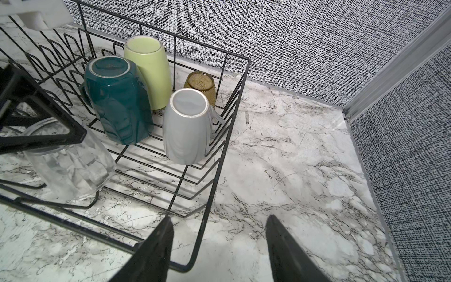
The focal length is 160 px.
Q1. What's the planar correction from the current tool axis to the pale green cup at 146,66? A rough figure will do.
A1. 12 cm left, 7 cm up

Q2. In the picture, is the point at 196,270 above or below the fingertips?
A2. below

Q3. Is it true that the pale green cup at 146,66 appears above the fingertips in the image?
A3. yes

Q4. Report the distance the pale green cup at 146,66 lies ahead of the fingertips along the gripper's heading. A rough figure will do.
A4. 22 cm

